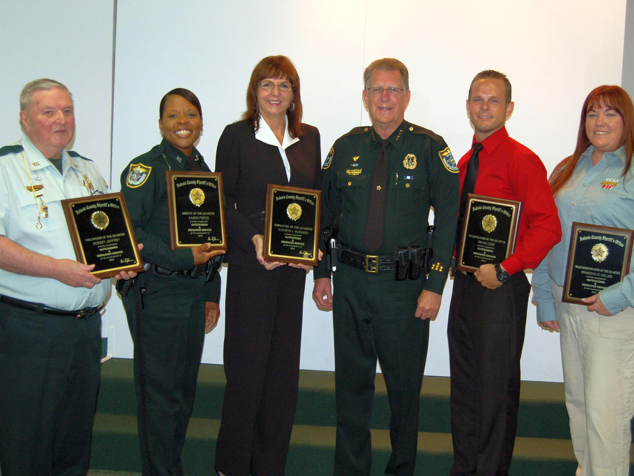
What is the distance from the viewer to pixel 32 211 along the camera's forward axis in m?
2.07

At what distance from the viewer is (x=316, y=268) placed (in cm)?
263

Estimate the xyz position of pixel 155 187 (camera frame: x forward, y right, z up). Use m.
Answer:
(2.30, -0.72, 0.23)

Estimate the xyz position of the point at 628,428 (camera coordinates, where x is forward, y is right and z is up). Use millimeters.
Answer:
(2237, 1372, -837)

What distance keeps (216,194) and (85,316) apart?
0.75 metres

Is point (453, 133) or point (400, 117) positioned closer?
point (400, 117)

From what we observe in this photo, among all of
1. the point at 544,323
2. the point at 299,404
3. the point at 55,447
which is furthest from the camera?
the point at 299,404

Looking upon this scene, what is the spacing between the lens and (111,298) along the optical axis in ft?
12.0

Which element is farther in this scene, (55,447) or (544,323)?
(544,323)

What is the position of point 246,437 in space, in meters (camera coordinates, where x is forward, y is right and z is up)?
(2.45, -0.33, -0.94)

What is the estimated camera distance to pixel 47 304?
6.82 ft

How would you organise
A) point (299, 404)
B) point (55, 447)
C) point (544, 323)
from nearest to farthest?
point (55, 447) < point (544, 323) < point (299, 404)

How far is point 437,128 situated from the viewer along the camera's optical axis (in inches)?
136

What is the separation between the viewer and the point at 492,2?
10.8 ft

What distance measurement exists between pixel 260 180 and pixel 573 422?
190cm

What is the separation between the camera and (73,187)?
2.21 metres

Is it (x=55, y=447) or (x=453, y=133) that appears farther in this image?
(x=453, y=133)

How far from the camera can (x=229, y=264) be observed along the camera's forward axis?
250 cm

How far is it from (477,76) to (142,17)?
2.32 metres

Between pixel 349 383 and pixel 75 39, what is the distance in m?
2.84

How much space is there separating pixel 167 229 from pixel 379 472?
1.75 meters

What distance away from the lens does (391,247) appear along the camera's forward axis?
2.42 m

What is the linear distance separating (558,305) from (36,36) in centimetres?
350
